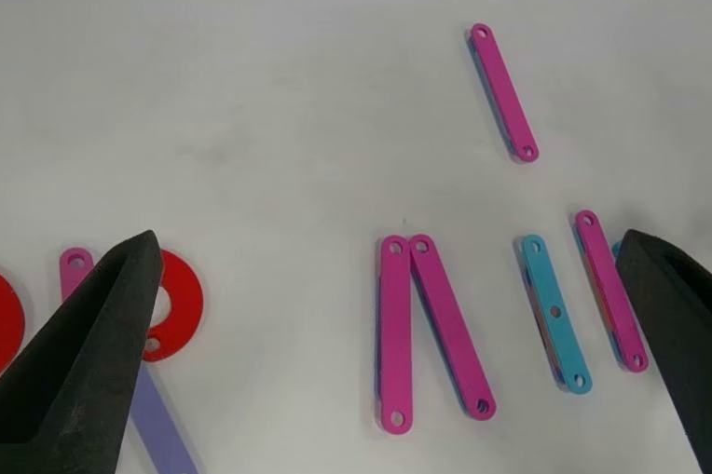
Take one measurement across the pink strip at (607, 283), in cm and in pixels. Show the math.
Real span ≈ 12.8 cm
Edge pixels: (583, 211), (638, 371)
Span in the image = sqrt((638 - 583)^2 + (371 - 211)^2) = 169 px
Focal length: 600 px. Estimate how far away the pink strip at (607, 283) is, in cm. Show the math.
Depth = focal length * real span / span in the image = 600 * 12.8 / 169 = 45.4 cm
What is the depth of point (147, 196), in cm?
37.0
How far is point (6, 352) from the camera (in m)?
0.309
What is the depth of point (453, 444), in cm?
37.8
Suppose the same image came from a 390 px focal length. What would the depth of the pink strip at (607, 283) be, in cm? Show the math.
Depth = focal length * real span / span in the image = 390 * 12.8 / 169 = 29.5 cm
